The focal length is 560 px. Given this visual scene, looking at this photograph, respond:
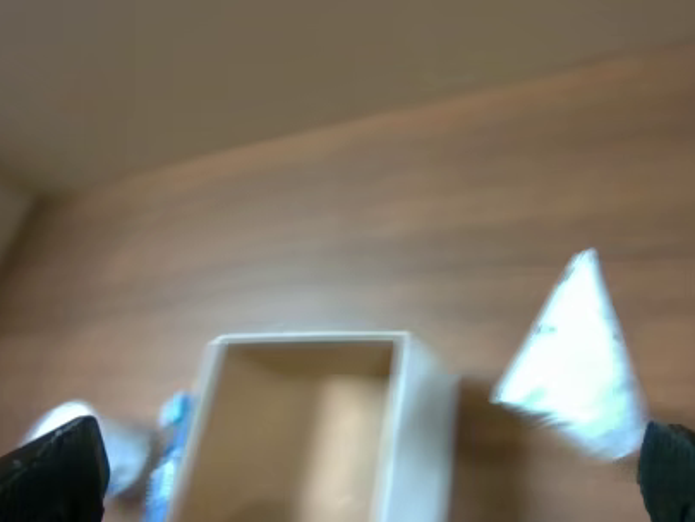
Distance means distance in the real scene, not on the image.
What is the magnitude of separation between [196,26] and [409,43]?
0.23m

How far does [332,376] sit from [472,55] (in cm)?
36.2

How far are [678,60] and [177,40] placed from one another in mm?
529

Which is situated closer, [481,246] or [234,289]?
[481,246]

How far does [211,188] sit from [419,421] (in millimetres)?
498

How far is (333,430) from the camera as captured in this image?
1.654 feet

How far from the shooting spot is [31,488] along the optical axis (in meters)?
0.08

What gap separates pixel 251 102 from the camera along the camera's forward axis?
2.311ft

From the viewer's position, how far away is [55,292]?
846 mm

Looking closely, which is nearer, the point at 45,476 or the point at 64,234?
the point at 45,476

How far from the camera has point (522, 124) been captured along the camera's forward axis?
56.1 centimetres

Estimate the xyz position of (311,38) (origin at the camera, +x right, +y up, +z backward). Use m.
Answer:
(-0.038, 0.240, -0.597)

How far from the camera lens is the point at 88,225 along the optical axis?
2.943 ft

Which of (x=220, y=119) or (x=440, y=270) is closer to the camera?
(x=440, y=270)

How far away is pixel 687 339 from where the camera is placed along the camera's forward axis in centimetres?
39.0

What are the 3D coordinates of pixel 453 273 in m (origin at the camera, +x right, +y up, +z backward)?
(0.101, -0.012, -0.519)

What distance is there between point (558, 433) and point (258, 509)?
10.64 inches

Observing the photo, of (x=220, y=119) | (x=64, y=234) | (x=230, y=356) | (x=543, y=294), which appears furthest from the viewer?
(x=64, y=234)

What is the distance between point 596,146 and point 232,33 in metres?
0.40

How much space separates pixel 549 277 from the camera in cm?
46.8

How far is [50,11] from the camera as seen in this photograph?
2.074 ft

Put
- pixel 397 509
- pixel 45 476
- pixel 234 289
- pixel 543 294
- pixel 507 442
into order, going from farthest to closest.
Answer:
pixel 234 289, pixel 543 294, pixel 507 442, pixel 397 509, pixel 45 476

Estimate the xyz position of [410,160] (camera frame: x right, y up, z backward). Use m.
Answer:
(0.072, 0.112, -0.616)
